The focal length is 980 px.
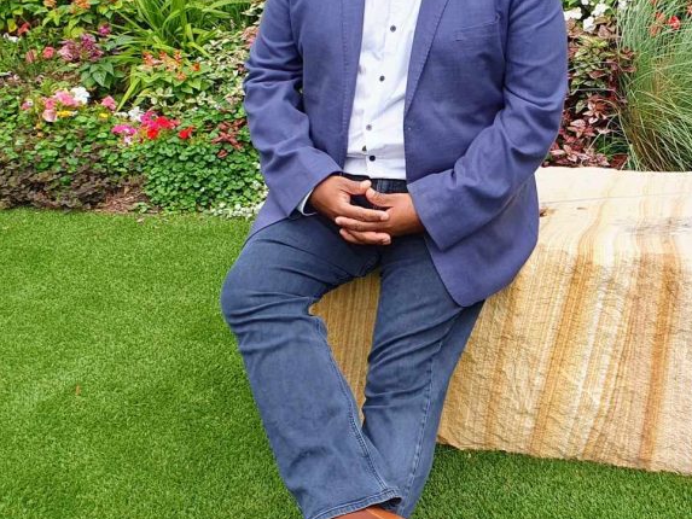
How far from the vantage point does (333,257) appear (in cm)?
239

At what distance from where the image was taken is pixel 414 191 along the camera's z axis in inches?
86.6

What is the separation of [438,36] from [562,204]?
0.77 m

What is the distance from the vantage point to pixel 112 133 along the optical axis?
458 centimetres

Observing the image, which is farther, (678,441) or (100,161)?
(100,161)

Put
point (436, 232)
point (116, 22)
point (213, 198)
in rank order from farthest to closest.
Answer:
1. point (116, 22)
2. point (213, 198)
3. point (436, 232)

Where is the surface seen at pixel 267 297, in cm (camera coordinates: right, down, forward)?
(-17, 8, 224)

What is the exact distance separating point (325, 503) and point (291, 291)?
51 centimetres

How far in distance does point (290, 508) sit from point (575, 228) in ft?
3.37

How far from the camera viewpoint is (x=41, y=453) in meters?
2.80

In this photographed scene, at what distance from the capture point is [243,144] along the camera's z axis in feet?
14.3

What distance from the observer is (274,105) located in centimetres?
241

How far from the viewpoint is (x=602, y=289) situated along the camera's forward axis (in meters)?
2.45

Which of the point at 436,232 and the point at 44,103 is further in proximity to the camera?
the point at 44,103

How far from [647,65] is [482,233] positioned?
2.00 meters

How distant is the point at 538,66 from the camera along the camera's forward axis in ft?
7.27

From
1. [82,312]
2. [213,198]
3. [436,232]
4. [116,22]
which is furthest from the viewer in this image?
[116,22]

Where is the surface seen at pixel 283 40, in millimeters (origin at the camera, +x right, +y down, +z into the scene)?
(-154, -546, 2450)

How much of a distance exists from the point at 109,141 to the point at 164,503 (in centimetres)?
237

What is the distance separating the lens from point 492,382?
102 inches

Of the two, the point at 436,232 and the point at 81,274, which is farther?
the point at 81,274

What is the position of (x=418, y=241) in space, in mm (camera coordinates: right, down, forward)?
(172, -42, 2308)

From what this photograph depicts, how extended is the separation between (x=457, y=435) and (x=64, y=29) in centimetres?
355
